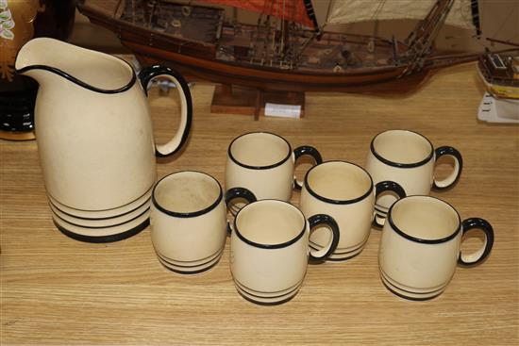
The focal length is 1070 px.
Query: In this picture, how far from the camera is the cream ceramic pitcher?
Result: 129 centimeters
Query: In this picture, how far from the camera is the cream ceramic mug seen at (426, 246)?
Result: 126 centimeters
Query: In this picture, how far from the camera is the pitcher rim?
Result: 127 centimeters
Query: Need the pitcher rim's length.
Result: 14 centimeters
